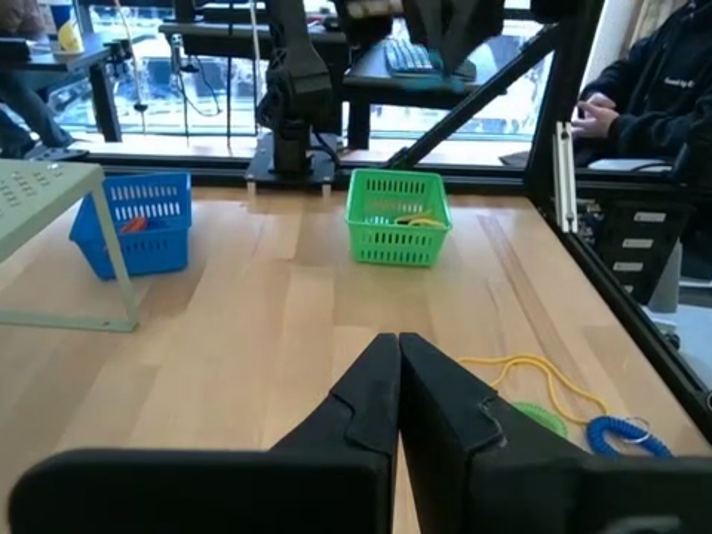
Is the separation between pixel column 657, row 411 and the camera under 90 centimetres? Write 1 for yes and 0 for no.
1
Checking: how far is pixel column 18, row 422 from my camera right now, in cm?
It's 34 centimetres away.
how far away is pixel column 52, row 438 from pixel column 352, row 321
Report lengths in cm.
Just about 25 centimetres.
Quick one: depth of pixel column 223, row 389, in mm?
Its depth is about 375 millimetres.
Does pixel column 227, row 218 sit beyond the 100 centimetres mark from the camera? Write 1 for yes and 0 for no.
0
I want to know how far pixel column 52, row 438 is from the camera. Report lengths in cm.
Somewhere near 33 centimetres.
